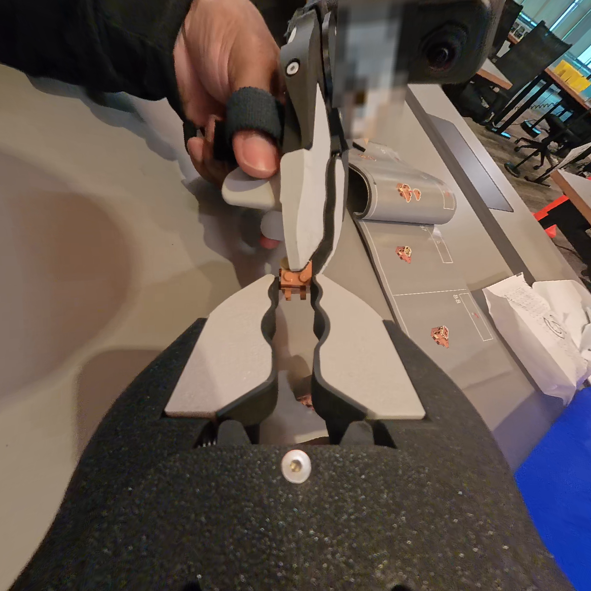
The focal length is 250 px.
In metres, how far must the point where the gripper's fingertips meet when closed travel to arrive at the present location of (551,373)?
0.284

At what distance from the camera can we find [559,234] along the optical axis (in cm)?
271.9

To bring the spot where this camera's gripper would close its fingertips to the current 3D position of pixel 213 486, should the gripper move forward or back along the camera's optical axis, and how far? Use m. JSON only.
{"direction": "back", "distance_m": 0.097}

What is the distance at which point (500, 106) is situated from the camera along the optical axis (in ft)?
7.222

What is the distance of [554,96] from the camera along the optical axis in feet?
13.198

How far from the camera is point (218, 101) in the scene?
16.7 centimetres

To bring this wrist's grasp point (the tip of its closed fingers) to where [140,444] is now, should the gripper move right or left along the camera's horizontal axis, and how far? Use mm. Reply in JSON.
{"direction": "left", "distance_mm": 35}

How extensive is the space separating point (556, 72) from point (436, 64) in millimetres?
4880

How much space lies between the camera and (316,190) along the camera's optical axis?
0.124 metres

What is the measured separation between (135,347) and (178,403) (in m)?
0.106

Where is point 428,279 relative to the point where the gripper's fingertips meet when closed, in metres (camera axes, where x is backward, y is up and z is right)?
(-0.127, 0.009, 0.146)

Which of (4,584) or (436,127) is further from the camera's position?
(436,127)

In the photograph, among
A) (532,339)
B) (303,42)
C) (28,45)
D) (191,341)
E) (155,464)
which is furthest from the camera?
(532,339)

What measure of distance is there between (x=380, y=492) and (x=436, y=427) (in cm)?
2.4

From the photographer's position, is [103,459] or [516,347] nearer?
[103,459]

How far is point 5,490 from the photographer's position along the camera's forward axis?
108 mm

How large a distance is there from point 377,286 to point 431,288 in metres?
0.069

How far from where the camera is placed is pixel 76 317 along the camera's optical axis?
5.70 inches

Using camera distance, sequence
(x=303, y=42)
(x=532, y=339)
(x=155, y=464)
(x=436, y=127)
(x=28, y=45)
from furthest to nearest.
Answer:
1. (x=436, y=127)
2. (x=532, y=339)
3. (x=28, y=45)
4. (x=303, y=42)
5. (x=155, y=464)

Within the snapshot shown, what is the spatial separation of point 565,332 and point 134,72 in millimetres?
475

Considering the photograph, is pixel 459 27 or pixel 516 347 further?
pixel 516 347

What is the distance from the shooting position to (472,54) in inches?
5.26

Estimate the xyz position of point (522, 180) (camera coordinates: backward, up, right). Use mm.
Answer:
(-3172, 1467, 2904)

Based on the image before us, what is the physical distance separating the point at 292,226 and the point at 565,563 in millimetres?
208

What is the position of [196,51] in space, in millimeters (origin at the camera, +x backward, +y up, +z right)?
(-143, 140, -57)

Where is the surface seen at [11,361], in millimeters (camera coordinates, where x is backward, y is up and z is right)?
(-126, -34, -145)

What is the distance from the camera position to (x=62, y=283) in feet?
0.491
